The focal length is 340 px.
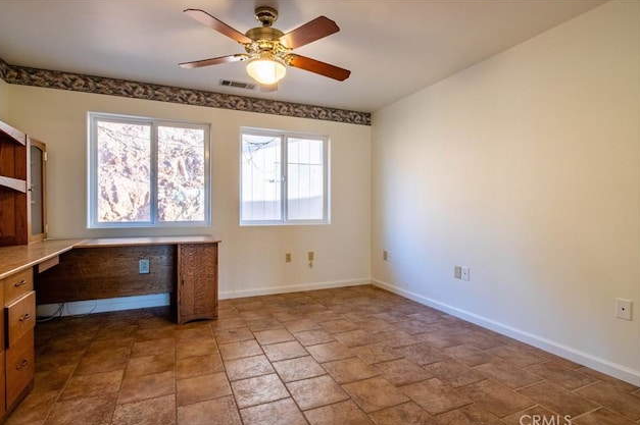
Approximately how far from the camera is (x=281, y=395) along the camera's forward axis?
76.1 inches

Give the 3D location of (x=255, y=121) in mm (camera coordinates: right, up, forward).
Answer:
(-765, 1082, 4041)

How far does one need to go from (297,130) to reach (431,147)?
164cm

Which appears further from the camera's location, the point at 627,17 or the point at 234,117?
the point at 234,117

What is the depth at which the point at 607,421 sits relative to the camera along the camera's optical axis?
1.72m

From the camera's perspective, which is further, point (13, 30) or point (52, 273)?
point (52, 273)

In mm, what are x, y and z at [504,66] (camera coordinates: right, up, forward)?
(1531, 1210, 2823)

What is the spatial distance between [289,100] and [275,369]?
3.05 meters

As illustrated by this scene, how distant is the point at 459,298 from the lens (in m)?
3.31

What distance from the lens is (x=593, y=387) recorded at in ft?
6.69

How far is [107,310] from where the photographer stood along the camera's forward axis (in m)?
3.47

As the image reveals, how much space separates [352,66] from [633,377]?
3024 mm

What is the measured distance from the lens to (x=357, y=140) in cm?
462

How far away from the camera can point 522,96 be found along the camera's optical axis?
2.70 metres

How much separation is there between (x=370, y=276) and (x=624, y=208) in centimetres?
300

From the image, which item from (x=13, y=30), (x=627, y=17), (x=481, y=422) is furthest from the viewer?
(x=13, y=30)

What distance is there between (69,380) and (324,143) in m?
3.51

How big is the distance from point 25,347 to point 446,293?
334 cm

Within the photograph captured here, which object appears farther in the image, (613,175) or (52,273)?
(52,273)

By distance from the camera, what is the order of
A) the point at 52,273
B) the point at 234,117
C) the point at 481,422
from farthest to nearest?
1. the point at 234,117
2. the point at 52,273
3. the point at 481,422

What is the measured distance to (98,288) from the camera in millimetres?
3037

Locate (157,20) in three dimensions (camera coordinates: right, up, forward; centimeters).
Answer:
(-112, 133, 235)

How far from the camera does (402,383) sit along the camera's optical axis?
207 centimetres
